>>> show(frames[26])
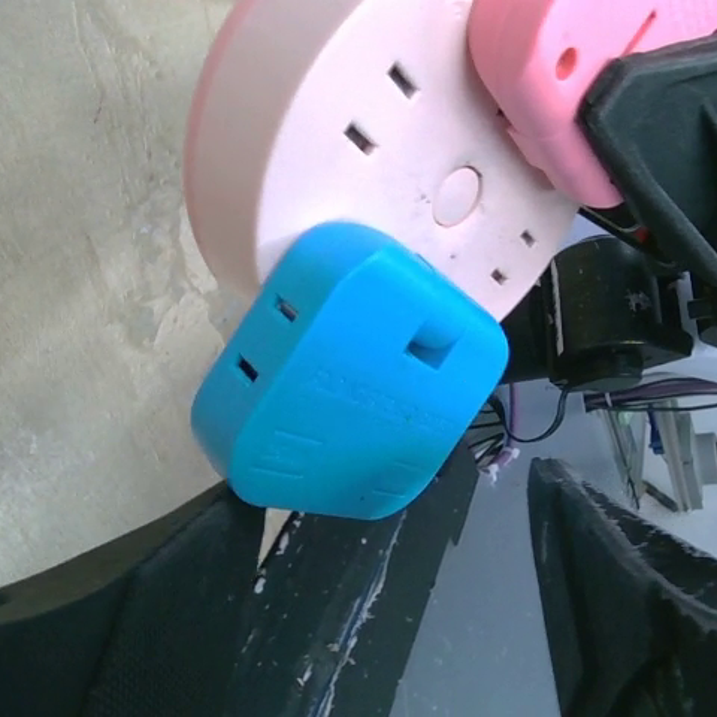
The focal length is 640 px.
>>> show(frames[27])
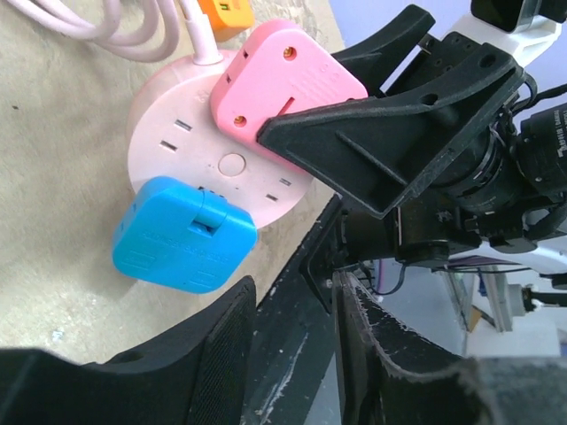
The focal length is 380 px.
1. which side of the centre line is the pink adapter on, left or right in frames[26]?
Right.
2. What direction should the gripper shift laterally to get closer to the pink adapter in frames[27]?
Left.
